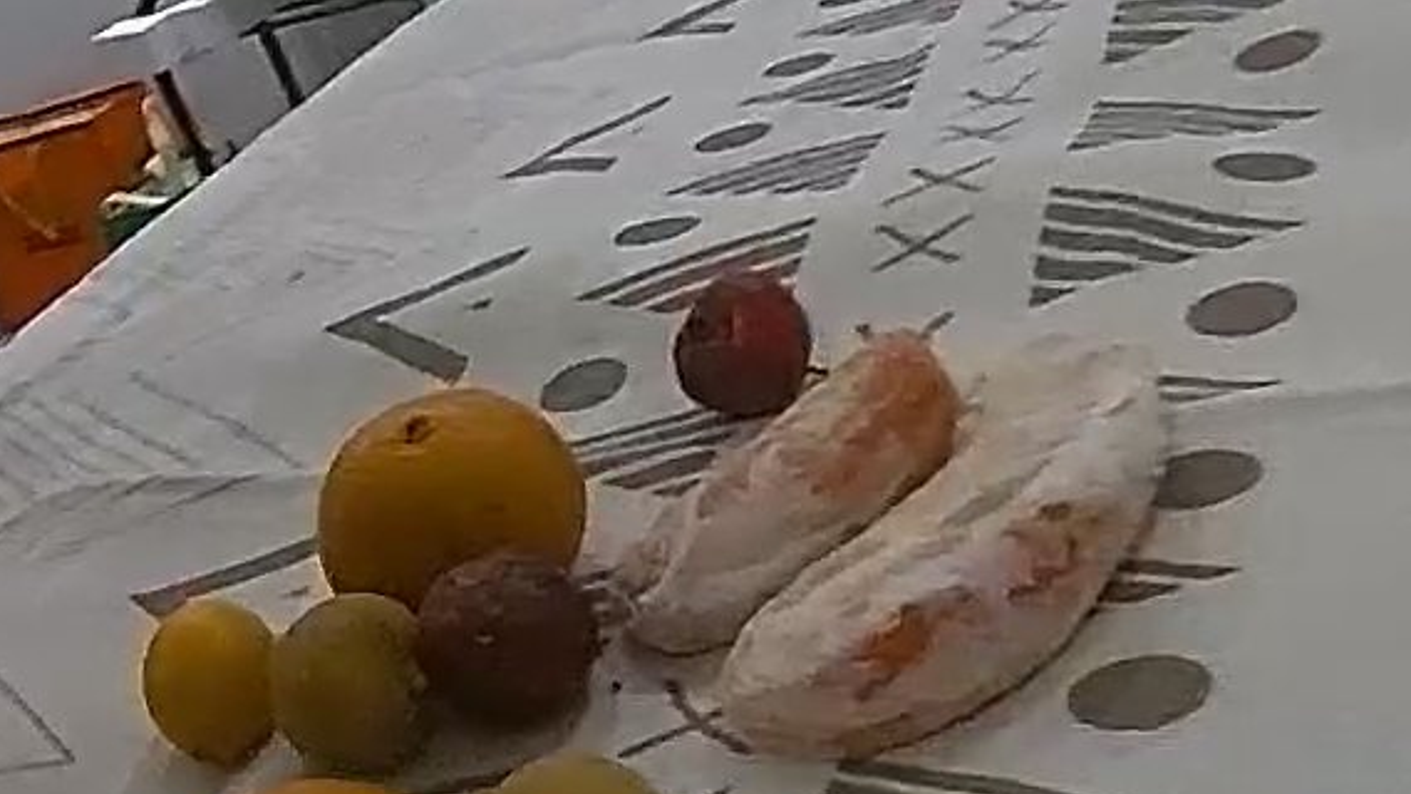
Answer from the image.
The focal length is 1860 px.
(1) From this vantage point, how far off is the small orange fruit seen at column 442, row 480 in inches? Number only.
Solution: 10.9
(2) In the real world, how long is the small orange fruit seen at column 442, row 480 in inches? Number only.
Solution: 1.6
